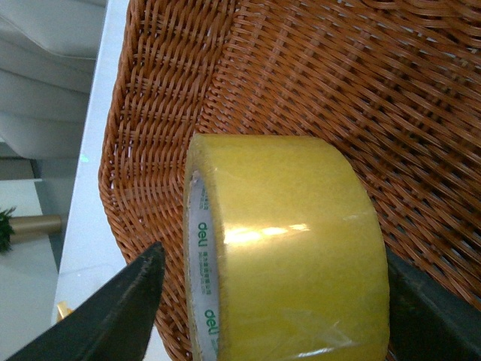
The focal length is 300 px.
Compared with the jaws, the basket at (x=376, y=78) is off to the right.
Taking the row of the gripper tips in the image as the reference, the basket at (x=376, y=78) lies above it.
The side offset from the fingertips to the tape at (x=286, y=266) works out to 0.4 cm right.
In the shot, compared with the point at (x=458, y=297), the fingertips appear higher.
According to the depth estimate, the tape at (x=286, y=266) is 7.6 cm from the camera.
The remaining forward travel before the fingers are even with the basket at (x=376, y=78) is 6.8 cm.
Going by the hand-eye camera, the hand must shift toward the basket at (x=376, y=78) up.
